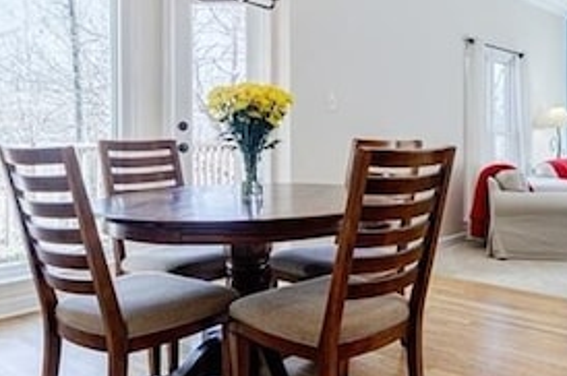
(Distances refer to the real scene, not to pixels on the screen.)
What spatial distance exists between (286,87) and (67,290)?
2507 mm

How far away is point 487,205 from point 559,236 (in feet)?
2.40

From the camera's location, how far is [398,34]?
16.4ft

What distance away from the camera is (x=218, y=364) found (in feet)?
8.04

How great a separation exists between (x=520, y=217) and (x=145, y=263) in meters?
3.22

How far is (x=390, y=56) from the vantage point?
493 centimetres

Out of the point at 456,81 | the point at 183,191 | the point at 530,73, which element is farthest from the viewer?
the point at 530,73

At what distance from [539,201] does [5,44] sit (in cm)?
382

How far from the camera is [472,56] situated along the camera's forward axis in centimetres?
582

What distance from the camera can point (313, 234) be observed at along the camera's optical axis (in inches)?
75.2

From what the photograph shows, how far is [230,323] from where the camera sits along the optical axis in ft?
6.55

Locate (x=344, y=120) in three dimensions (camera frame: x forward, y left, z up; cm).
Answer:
(457, -49, 52)

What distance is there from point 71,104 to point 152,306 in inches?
87.8

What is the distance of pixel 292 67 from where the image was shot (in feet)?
13.6

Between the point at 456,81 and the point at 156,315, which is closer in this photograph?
the point at 156,315

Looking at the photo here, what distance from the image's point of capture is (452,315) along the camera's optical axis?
333 cm

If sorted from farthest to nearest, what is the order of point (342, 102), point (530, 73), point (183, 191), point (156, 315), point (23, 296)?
point (530, 73)
point (342, 102)
point (23, 296)
point (183, 191)
point (156, 315)

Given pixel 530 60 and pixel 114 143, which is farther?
pixel 530 60

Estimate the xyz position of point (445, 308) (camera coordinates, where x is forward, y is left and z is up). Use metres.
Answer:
(3.45, -0.95, -0.70)

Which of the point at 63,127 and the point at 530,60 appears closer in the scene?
the point at 63,127

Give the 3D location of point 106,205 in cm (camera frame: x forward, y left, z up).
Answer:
(222, 60, -6)

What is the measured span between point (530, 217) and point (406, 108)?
54.4 inches

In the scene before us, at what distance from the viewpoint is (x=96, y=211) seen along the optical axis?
82.3 inches
